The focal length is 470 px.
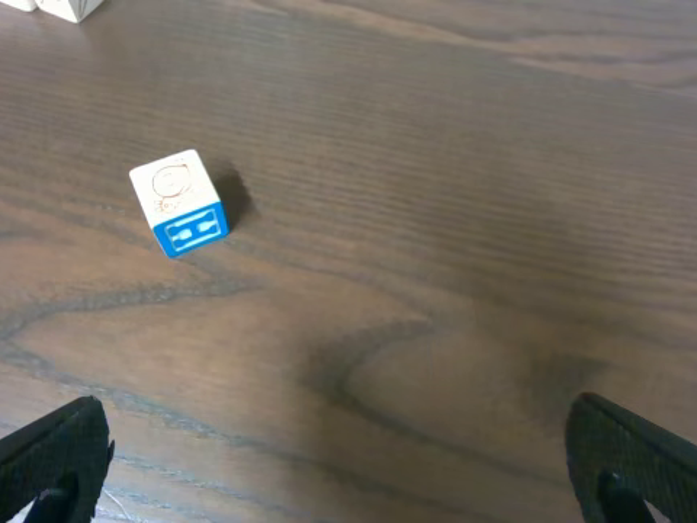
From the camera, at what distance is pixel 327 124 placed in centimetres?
25.5

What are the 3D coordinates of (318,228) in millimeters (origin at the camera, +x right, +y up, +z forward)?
(-15, 16, 227)

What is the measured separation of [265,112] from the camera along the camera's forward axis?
0.254 metres

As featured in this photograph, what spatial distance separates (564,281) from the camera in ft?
0.750

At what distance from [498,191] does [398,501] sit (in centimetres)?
15.7

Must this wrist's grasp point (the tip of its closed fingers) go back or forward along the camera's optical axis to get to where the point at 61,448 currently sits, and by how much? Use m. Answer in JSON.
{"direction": "back", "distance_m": 0.017}

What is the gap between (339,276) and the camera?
0.217 m

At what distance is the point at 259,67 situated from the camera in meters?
0.268

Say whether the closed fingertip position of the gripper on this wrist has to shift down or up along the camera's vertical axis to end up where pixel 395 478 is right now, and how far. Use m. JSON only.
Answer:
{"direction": "down", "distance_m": 0.050}

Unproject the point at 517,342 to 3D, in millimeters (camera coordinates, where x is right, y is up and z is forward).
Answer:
(75, -36, 213)

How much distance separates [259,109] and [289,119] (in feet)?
0.059

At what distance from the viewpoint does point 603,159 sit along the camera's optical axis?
10.43 inches

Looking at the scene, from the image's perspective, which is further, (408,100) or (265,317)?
(408,100)

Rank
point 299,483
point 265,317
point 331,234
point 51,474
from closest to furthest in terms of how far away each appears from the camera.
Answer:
1. point 51,474
2. point 299,483
3. point 265,317
4. point 331,234

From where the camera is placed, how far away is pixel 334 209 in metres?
0.232

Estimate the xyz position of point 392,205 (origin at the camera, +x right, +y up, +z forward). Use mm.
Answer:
(22, 28, 237)

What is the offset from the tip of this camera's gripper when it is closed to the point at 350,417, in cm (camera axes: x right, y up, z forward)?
(0.5, -2.9, 9.6)

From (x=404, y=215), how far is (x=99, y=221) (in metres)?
0.146

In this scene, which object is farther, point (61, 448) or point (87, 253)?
point (87, 253)

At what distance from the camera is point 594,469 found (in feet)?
0.289

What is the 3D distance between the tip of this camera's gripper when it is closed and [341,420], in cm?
10.0

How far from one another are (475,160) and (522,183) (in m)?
0.027

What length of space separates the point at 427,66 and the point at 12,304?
0.820 ft

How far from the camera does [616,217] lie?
248 mm

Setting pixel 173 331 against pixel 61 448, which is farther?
pixel 173 331

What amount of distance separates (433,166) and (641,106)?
0.142 meters

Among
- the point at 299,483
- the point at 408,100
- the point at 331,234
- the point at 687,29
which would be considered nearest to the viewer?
the point at 299,483
